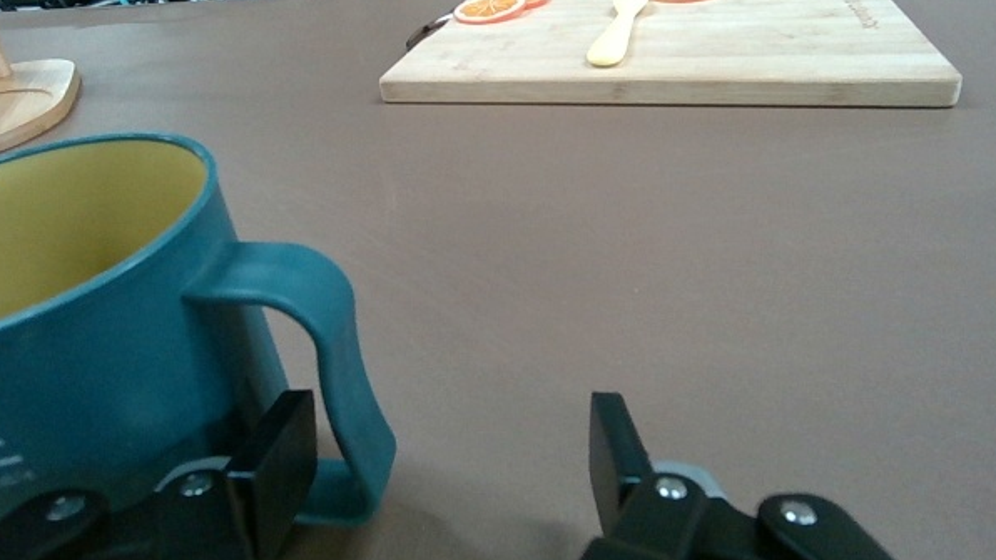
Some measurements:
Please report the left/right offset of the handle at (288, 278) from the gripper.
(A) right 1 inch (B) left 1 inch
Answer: (B)
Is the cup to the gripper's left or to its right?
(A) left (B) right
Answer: (A)
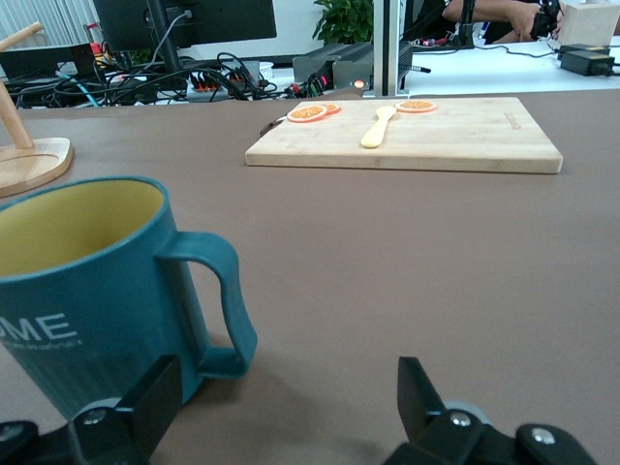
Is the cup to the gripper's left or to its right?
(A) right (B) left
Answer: (B)
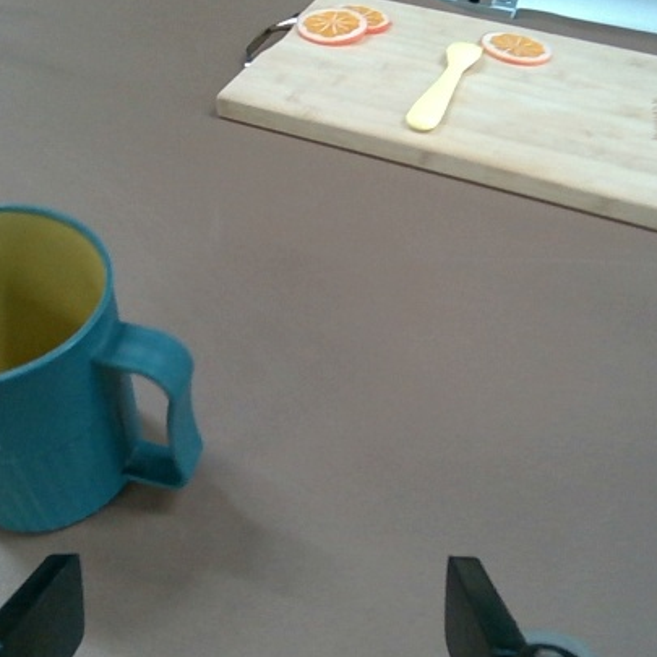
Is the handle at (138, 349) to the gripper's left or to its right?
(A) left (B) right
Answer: (A)
